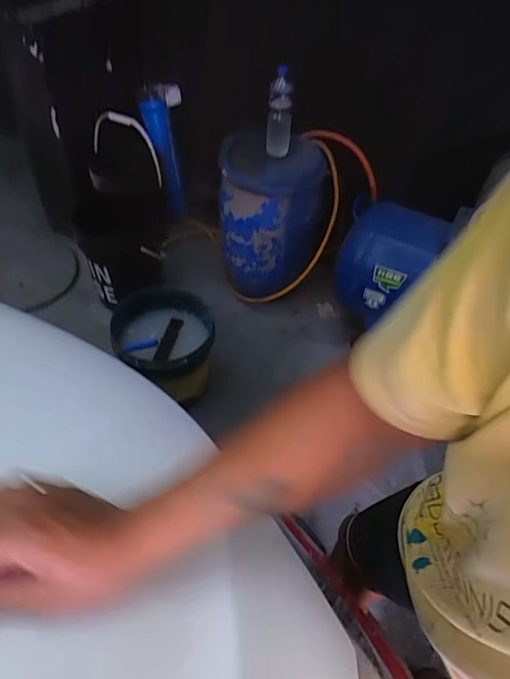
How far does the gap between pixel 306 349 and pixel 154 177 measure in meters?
1.029

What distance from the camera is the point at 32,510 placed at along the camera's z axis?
36.0 centimetres

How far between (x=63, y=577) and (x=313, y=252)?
1.483 meters

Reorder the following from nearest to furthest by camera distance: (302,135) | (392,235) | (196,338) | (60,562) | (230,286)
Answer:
(60,562), (196,338), (392,235), (302,135), (230,286)

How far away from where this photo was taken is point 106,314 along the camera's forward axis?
6.200ft

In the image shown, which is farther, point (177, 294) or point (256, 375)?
point (256, 375)

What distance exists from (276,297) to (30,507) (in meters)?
1.468

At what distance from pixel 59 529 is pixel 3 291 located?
6.121ft

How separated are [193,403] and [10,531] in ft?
3.810

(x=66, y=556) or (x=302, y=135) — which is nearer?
(x=66, y=556)

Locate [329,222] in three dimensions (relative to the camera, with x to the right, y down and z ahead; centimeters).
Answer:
(27.3, -43.1, 164.2)

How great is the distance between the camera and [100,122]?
1.842 meters

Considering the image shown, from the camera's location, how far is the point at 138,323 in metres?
1.416

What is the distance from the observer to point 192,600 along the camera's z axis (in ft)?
1.425

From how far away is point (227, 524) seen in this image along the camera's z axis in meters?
0.365

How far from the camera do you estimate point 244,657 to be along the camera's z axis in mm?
421

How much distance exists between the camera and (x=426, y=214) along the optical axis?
1477 mm

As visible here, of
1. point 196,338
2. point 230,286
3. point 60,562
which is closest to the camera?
point 60,562

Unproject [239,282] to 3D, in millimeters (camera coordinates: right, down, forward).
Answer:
(-61, -229, 1802)

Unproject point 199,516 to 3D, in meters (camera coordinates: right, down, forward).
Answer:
(-0.044, 0.141, 0.357)

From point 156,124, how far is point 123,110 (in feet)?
0.494

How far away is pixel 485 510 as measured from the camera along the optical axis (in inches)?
14.19

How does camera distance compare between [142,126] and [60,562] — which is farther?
[142,126]
